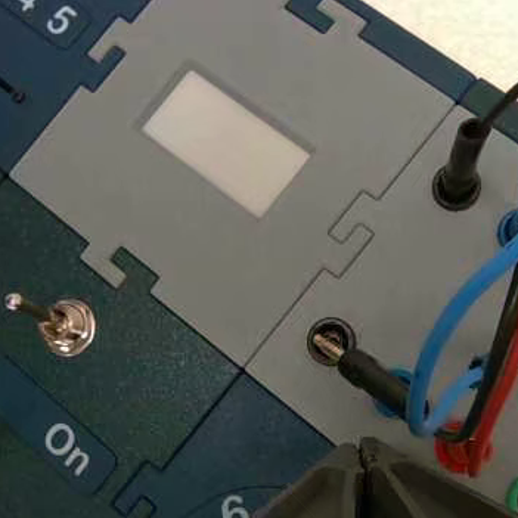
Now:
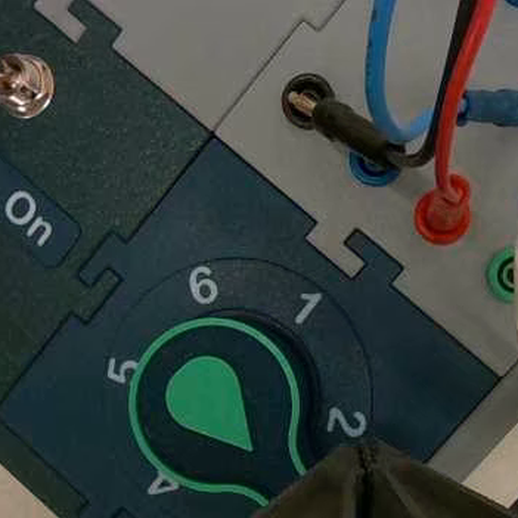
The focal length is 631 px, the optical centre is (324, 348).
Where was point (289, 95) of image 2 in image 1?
[315, 337]
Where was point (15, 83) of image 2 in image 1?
[61, 327]
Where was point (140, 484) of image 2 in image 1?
out of view
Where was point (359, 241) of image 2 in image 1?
hidden
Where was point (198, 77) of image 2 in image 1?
[229, 319]
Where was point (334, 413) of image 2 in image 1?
out of view
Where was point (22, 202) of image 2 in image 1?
[62, 434]
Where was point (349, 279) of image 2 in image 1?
hidden
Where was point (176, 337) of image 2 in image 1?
out of view
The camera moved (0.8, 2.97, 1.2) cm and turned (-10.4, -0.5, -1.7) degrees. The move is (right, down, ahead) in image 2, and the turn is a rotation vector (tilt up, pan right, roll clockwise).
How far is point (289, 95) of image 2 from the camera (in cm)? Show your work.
Same point in image 1: (315, 337)
Lens distortion: small
With the camera's turn undone = (315, 337) rotated by (10.4, 0.5, 1.7) degrees = (322, 221)
Parallax in y = 221 - 95 = 126 px
Pixels from centre = 221 - 348 = -127 px
Depth = (focal length × move down - pixels from centre × move ahead) / parallax = (631 × 2.97 - (-127) × 1.2) / 126 = (1874.07 - (-152.4)) / 126 = 2026.47 / 126 = 16.1 cm
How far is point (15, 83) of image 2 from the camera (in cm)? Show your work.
Same point in image 1: (61, 327)
Lens distortion: small
With the camera's turn undone = (61, 327) rotated by (10.4, 0.5, 1.7) degrees = (64, 203)
Parallax in y = 203 - 83 = 120 px
Pixels from centre = 203 - 348 = -145 px
Depth = (focal length × move down - pixels from centre × move ahead) / parallax = (631 × 2.97 - (-145) × 1.2) / 120 = (1874.07 - (-174)) / 120 = 2048.07 / 120 = 17.1 cm
